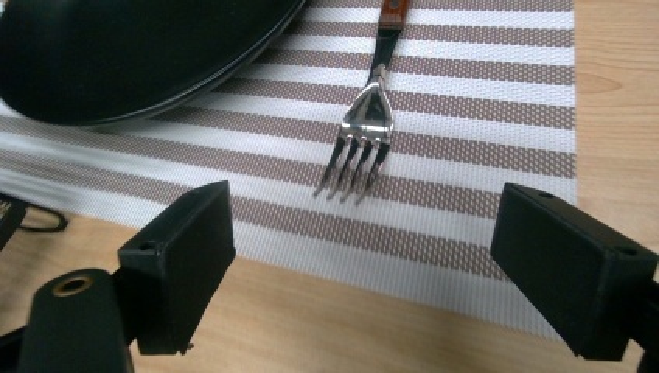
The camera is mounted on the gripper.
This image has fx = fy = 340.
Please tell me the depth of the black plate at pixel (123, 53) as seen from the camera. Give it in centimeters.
Approx. 20.5 cm.
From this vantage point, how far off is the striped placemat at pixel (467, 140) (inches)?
Approx. 5.7 in.
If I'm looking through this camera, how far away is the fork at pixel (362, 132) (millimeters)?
Approx. 155 mm.
